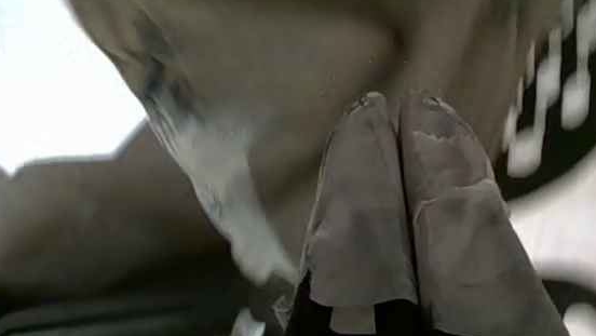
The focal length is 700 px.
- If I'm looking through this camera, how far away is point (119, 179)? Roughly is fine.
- 67 cm
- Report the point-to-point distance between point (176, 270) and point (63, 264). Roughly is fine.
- 11 cm
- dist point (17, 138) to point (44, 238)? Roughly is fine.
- 10 cm
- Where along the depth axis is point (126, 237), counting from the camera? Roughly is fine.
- 69 cm
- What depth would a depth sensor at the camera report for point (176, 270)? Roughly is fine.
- 71 cm
